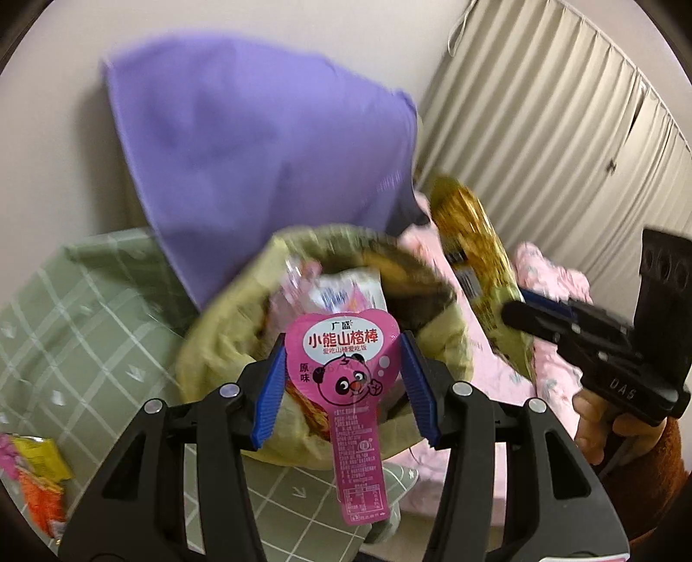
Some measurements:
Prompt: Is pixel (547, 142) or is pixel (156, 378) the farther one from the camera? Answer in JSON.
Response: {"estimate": "pixel (547, 142)"}

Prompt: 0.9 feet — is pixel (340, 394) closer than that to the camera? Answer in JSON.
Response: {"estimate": true}

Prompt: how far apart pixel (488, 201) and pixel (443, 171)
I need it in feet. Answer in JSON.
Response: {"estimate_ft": 1.3}

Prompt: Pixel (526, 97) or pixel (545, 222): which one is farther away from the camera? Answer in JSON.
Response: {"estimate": "pixel (545, 222)"}

